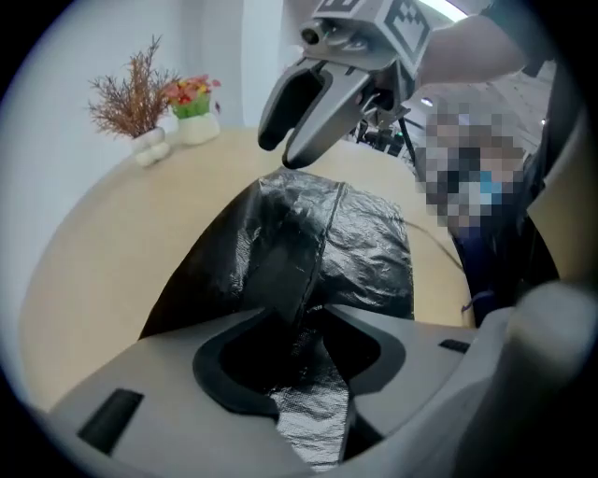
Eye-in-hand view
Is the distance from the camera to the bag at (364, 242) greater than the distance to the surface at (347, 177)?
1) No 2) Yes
1

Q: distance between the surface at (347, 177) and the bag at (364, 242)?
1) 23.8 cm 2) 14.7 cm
2

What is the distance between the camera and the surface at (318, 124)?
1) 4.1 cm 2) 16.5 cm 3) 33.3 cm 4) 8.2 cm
4

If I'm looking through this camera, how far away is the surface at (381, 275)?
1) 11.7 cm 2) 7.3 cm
1

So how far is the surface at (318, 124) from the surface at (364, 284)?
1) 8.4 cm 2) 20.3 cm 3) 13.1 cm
3

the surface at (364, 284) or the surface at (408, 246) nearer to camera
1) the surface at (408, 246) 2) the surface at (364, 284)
2

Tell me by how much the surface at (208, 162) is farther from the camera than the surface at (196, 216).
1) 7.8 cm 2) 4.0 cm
1

